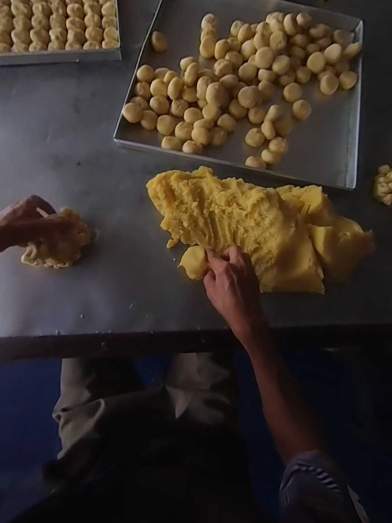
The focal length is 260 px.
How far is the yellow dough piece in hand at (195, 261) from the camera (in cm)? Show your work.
Edge pixels: (195, 245), (194, 280)
Actual span ≈ 6.1 cm
Span in the image = √((195 - 194)² + (280 - 245)²) = 35 px
Distance from the camera = focal length · actual span / span in the image = 260 · 6.1 / 35 = 45.3 cm
